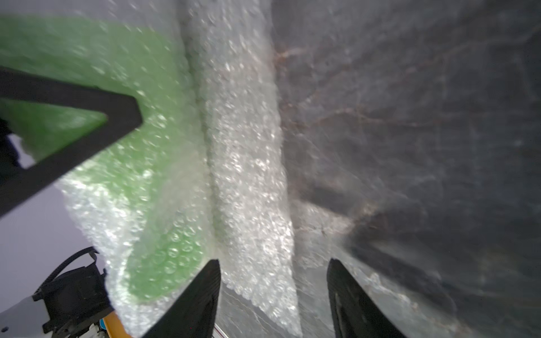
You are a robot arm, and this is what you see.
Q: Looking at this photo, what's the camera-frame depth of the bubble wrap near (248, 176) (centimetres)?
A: 13.8 centimetres
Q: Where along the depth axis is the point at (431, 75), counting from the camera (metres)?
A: 0.066 metres
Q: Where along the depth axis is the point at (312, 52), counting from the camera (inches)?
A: 3.5 inches
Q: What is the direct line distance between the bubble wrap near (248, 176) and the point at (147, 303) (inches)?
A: 4.8 inches
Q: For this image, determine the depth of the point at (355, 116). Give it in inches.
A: 3.3 inches
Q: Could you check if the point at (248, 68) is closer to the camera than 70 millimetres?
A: No
